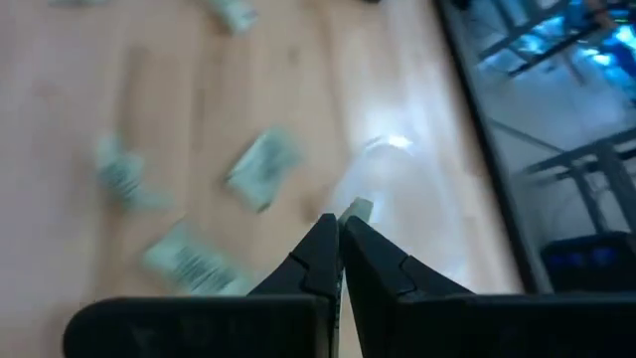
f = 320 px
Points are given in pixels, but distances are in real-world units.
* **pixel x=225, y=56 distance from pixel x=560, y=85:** 466.3 centimeters.
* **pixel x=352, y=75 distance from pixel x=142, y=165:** 22.0 centimeters.
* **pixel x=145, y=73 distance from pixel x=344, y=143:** 15.8 centimeters.
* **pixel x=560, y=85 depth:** 373.6 centimeters.
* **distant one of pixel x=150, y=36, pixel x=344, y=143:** Pixel x=344, y=143.
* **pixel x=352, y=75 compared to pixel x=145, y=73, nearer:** Pixel x=145, y=73.
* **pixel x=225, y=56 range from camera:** 24.3 centimeters.
